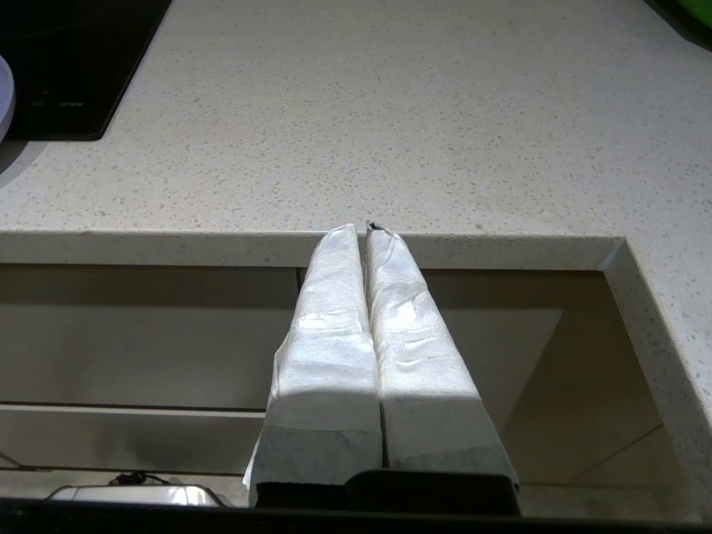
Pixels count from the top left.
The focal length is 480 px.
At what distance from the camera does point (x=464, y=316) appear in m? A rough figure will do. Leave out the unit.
0.37

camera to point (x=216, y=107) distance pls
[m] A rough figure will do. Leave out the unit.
0.37

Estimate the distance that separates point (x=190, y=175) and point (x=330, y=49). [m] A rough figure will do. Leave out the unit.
0.18

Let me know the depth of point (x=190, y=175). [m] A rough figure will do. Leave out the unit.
0.32

